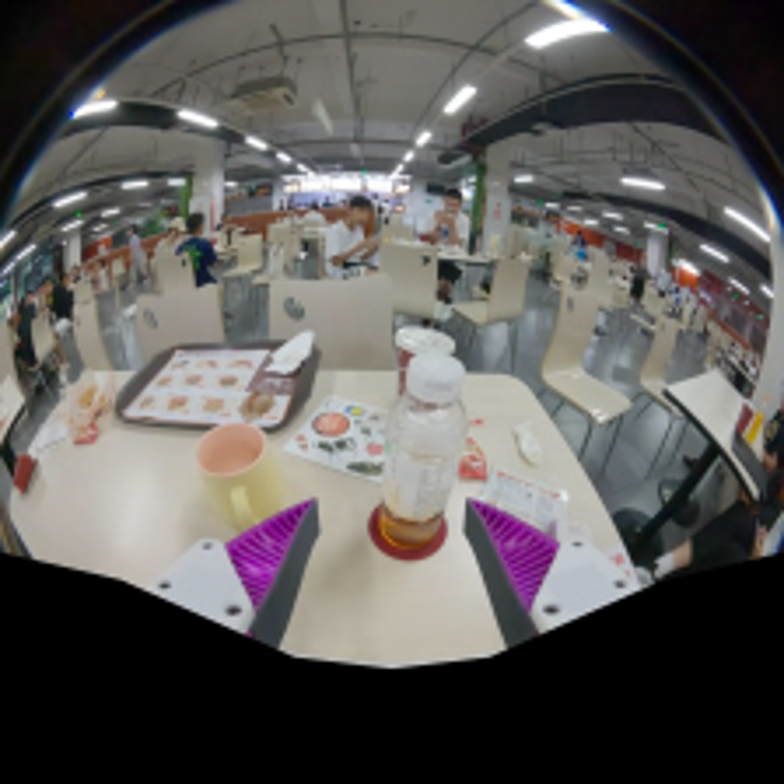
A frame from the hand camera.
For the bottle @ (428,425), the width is 2 inches.
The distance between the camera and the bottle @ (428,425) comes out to 8 inches.
